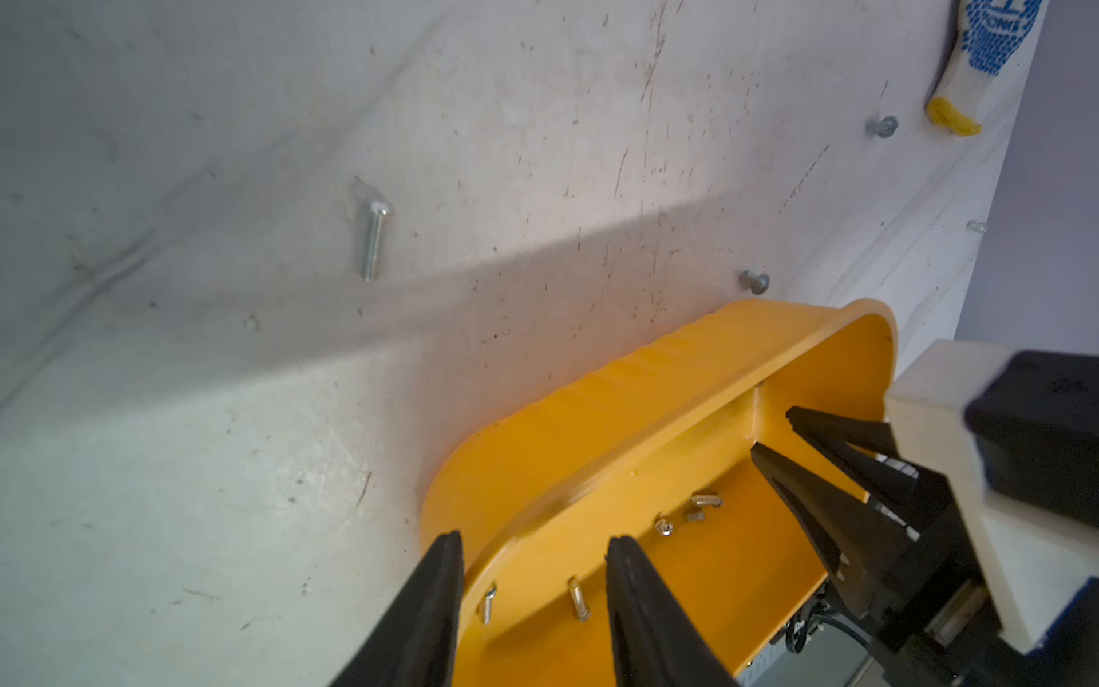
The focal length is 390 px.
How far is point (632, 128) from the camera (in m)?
0.159
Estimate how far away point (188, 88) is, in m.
0.095
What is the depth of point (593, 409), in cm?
15.0
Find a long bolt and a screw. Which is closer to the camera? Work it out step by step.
Long bolt: at (581, 609), depth ~ 20.2 cm
Screw: at (379, 210), depth ~ 11.9 cm
Depths: 11.9 < 20.2
Closer to the camera: screw
